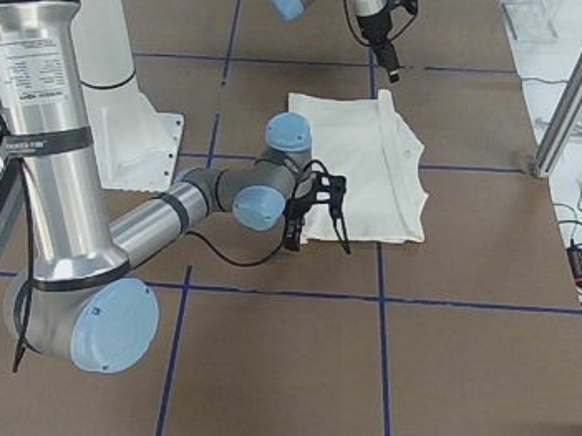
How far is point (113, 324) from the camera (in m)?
0.700
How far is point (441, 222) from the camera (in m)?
1.357
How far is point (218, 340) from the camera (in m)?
1.179
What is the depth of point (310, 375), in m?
1.135
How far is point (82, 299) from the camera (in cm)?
68.9
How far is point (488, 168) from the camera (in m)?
1.457
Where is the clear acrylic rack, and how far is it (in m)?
(534, 17), 1.975 m
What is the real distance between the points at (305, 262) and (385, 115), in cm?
51.1
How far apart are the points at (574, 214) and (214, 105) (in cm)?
93.7
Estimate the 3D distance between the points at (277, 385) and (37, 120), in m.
0.643
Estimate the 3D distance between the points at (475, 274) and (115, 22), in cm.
87.3
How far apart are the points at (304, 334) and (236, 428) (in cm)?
23.3
